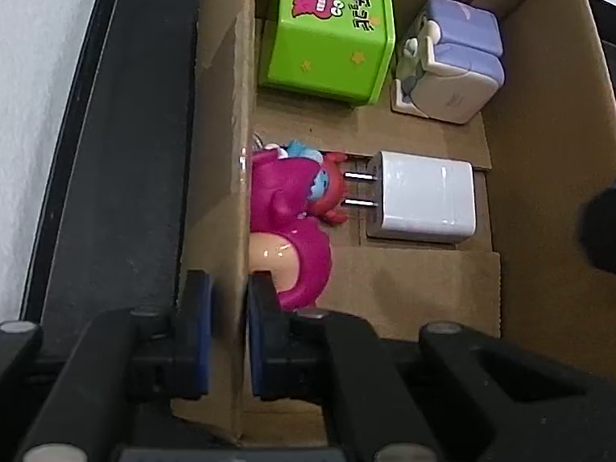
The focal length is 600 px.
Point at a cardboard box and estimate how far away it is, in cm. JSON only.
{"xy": [544, 144], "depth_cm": 24.5}
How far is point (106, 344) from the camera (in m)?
0.088
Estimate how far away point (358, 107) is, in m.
0.283
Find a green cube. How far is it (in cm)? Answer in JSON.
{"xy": [329, 39], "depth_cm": 23.9}
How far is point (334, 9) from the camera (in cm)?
24.4
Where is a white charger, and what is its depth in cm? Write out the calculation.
Location: (423, 199)
Edges: (407, 239), (413, 154)
Span in the image = √((413 - 407)² + (239 - 154)²) = 85 px
Real span ≈ 3.8 cm
Depth = focal length · real span / span in the image = 600 · 3.8 / 85 = 26.8 cm
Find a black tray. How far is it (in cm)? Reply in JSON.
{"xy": [106, 249], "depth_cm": 24.2}
